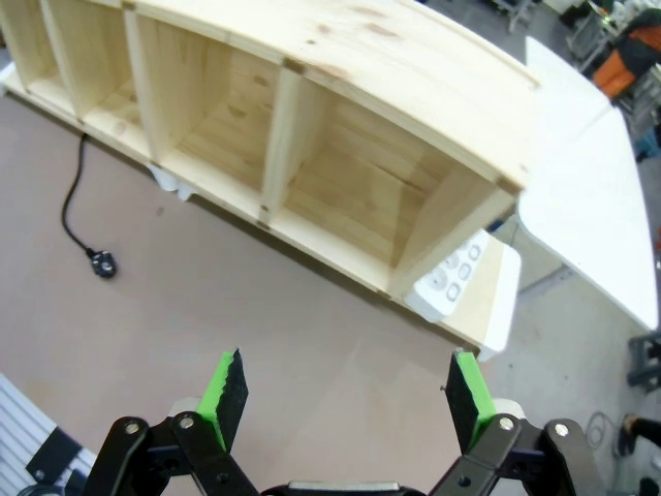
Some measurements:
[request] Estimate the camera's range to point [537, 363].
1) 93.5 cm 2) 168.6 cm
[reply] 2
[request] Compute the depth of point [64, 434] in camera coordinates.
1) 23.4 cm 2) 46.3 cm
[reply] 2
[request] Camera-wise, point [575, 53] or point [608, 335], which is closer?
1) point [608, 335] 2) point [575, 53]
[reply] 1
